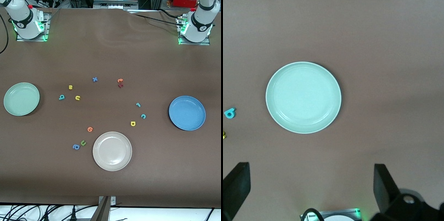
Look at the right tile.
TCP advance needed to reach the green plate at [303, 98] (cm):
41.9
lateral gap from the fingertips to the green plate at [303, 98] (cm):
5.1 left
